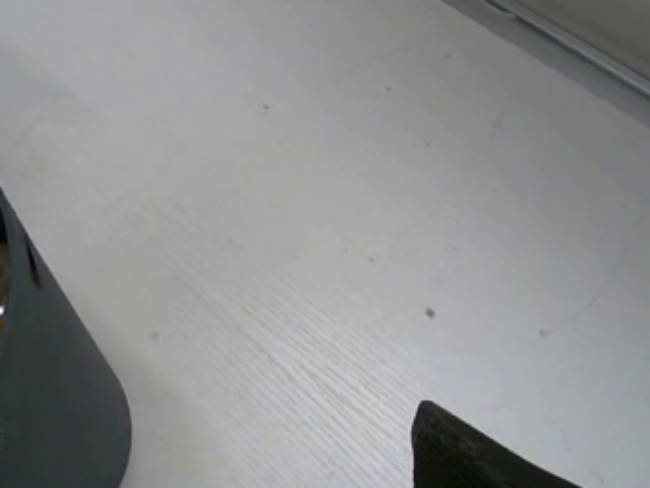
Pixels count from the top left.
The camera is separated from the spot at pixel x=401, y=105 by 59 centimetres.
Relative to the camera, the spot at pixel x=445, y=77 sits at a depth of 61 centimetres.
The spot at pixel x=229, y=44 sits 62 centimetres from the camera.
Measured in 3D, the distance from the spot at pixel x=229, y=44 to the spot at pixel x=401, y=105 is 15 centimetres.
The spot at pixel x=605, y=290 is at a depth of 52 centimetres.
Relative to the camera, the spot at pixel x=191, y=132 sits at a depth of 59 centimetres.
